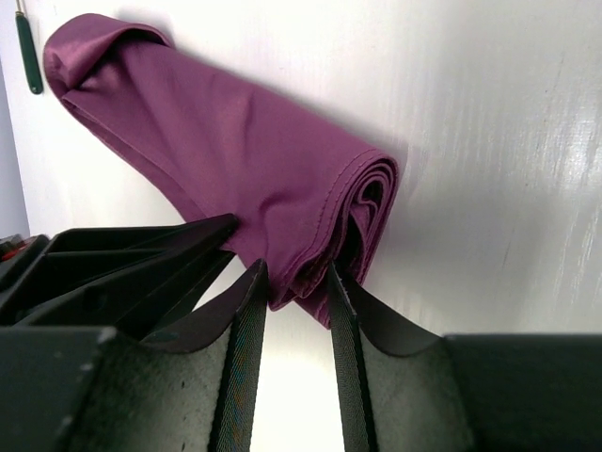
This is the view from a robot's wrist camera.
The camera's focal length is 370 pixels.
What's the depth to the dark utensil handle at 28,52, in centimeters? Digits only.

40.6

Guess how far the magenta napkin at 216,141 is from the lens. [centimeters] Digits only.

18.6

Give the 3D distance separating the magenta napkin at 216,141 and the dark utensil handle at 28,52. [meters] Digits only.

0.373

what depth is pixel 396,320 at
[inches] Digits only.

3.4

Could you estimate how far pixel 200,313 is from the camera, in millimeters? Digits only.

92

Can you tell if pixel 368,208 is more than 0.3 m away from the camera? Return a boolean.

false

